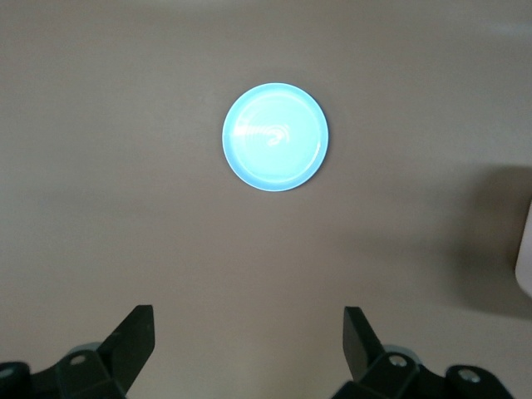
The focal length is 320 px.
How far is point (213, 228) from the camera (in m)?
0.622
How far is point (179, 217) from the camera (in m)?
0.630
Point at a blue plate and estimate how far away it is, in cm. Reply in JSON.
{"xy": [276, 132], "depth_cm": 57.0}
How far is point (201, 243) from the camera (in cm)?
63.1
